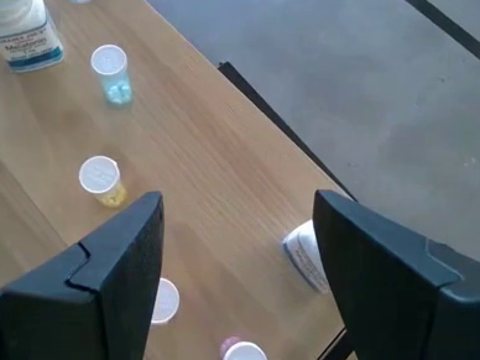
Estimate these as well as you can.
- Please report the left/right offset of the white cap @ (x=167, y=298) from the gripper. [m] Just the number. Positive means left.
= 0.035
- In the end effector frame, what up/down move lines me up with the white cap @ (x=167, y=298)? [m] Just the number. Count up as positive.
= -0.122
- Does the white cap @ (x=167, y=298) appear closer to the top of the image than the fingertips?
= no
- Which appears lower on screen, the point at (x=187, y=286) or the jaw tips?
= the point at (x=187, y=286)
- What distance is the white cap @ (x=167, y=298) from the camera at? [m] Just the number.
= 0.243
